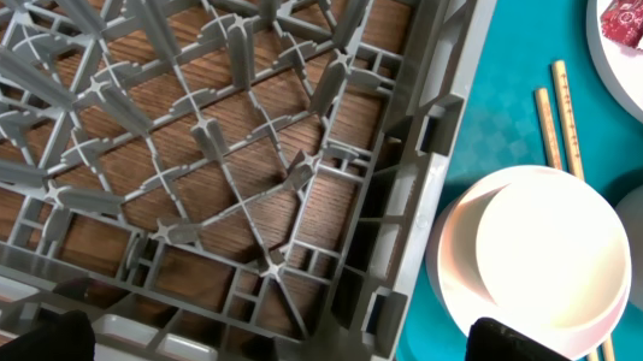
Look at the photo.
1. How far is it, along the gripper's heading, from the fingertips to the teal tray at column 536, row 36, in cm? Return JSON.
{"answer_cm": 24.3}
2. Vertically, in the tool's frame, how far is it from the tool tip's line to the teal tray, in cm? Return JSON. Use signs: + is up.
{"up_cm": 5.1}
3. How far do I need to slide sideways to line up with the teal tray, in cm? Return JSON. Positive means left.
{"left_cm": -19.2}
